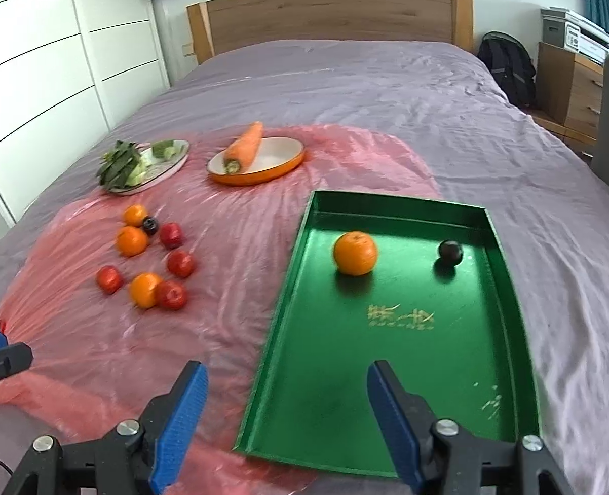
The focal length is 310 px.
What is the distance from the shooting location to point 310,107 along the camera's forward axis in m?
0.750

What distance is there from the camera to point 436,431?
0.067 metres

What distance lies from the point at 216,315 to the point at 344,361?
12.7cm

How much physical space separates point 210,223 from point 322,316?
8.16 inches

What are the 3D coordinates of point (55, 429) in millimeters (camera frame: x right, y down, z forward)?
(-244, 170, 193)

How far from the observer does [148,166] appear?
2.040 ft

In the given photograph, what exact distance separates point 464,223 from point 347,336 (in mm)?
218

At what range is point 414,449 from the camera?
6.4 centimetres

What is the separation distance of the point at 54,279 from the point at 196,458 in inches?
14.21

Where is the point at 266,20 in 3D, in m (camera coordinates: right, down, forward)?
(-0.184, -1.257, 1.374)

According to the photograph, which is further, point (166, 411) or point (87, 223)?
point (87, 223)

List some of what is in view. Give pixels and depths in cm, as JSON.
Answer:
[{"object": "green tray", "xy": [339, 400], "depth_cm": 21.7}, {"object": "dark plum", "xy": [448, 250], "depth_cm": 30.4}]

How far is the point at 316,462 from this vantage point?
18.2 centimetres

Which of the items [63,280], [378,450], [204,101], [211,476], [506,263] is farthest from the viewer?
[204,101]

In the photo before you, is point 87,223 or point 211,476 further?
point 87,223

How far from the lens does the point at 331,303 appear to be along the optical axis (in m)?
0.288

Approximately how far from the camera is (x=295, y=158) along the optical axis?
19.43 inches

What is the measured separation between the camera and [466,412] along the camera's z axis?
0.197 meters
